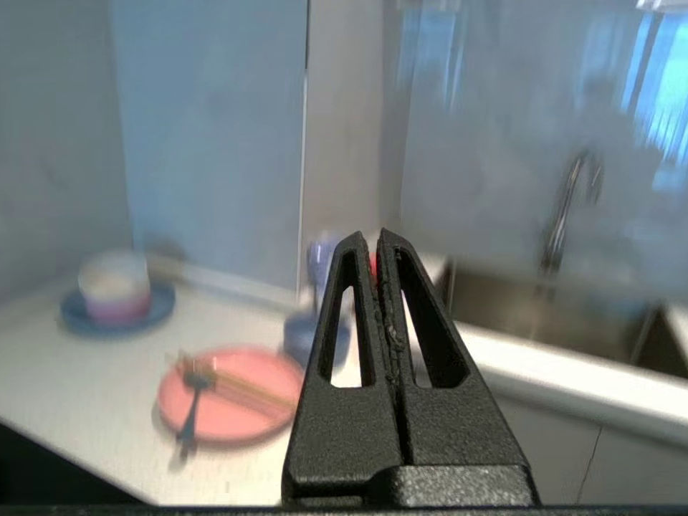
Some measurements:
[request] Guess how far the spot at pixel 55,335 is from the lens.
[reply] 77.4 centimeters
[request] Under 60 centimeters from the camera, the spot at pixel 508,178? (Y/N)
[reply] N
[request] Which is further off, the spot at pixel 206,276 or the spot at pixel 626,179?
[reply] the spot at pixel 626,179
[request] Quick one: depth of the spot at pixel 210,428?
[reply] 58.6 centimeters
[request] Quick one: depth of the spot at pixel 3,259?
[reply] 75.1 centimeters
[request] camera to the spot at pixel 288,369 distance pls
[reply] 69.6 centimeters
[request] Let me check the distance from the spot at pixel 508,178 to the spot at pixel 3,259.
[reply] 113.5 centimeters
